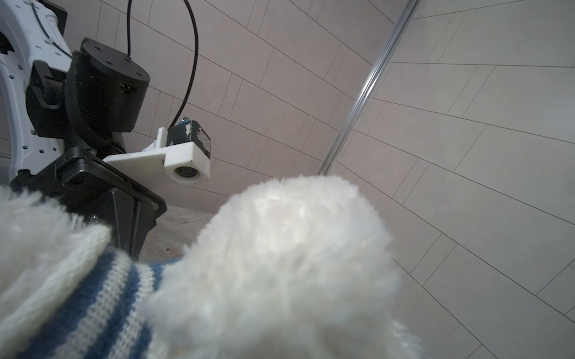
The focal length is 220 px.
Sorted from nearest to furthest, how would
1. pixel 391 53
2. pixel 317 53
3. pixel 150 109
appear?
pixel 150 109 → pixel 317 53 → pixel 391 53

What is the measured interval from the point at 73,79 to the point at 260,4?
2.037 feet

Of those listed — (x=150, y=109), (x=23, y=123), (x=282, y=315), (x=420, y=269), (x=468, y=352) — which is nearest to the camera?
(x=282, y=315)

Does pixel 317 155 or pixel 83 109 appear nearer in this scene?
pixel 83 109

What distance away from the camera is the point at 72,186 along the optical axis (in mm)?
154

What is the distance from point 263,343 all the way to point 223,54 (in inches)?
29.27

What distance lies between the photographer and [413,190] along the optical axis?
2.161 ft

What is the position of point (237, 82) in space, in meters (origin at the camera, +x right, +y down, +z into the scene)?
(-0.166, -0.289, 0.707)

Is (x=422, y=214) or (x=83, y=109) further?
(x=422, y=214)

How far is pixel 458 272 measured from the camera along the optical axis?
530 millimetres

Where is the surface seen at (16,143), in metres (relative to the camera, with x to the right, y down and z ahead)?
(-0.385, -0.049, 0.280)

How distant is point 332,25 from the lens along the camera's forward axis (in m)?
0.769

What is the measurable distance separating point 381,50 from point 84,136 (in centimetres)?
95.7

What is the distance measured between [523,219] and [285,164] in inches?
25.55

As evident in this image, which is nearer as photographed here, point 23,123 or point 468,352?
point 23,123

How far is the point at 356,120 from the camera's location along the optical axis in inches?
35.65

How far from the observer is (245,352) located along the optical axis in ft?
0.212

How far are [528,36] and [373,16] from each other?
421 millimetres

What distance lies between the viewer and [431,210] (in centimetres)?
60.9

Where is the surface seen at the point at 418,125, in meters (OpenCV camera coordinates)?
(0.387, -0.148, 0.700)

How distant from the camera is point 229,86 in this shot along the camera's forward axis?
0.701m

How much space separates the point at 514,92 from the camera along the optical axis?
540 millimetres

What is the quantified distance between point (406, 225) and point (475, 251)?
157 mm
